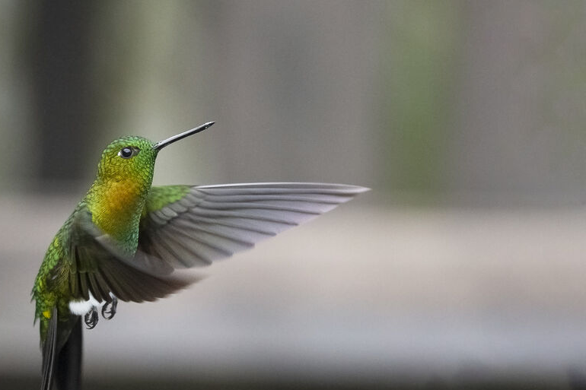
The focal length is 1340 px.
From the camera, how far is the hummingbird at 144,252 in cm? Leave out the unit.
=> 40.5
